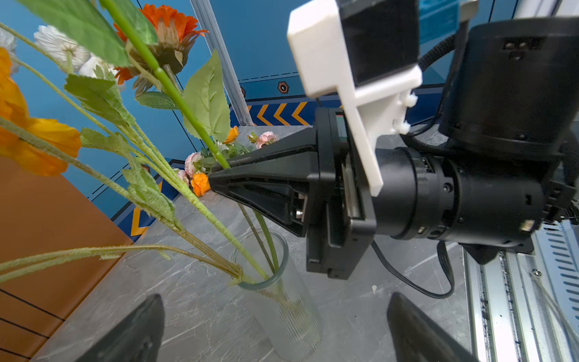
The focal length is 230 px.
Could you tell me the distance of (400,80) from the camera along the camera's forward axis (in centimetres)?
9.3

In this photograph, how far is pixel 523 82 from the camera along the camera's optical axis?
0.380ft

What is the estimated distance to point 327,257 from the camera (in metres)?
0.138

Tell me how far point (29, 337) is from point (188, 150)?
55.0 centimetres

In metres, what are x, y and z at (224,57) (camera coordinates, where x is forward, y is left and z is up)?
(0.823, 0.239, 0.426)

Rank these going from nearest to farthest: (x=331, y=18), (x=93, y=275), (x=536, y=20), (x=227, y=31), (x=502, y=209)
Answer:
(x=331, y=18), (x=536, y=20), (x=502, y=209), (x=93, y=275), (x=227, y=31)

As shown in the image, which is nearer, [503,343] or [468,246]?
[468,246]

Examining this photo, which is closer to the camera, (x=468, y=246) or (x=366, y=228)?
(x=366, y=228)

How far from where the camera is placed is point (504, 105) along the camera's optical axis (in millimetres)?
122

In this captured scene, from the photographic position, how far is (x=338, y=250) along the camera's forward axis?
0.427 feet

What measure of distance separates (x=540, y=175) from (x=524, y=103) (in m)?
0.050

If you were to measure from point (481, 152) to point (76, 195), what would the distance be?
70.9cm

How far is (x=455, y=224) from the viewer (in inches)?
5.74

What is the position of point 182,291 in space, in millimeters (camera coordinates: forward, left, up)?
(468, 222, -213)

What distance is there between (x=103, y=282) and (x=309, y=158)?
657mm

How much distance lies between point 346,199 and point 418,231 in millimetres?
60

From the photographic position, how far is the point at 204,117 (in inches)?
9.81

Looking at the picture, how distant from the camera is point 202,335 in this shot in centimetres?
40.1

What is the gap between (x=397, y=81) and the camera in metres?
0.093

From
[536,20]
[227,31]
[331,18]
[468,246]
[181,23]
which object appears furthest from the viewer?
[227,31]

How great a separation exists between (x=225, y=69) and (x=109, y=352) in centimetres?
91.7

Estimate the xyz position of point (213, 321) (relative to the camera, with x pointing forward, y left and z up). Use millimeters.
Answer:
(413, 139, -236)

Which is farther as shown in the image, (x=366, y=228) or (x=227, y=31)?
(x=227, y=31)
